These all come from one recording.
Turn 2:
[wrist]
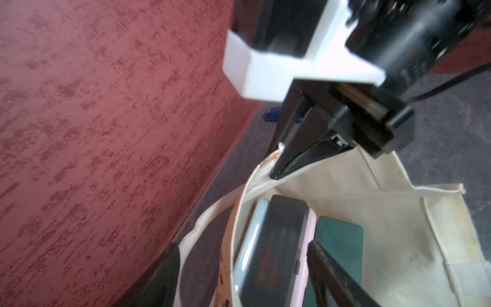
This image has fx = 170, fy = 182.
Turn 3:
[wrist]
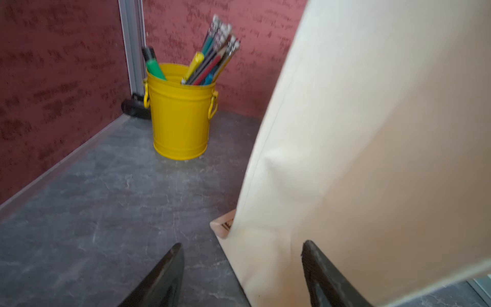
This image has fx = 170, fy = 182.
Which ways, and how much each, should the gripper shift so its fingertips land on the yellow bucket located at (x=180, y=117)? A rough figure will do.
9 cm to the left, 2 cm up and 18 cm forward
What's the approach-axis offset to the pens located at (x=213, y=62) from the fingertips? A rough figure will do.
18 cm
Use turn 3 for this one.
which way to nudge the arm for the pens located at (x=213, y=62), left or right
left
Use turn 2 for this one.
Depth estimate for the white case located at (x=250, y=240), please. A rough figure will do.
31 cm
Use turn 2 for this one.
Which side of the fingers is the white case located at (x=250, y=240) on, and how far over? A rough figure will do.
1 cm to the right
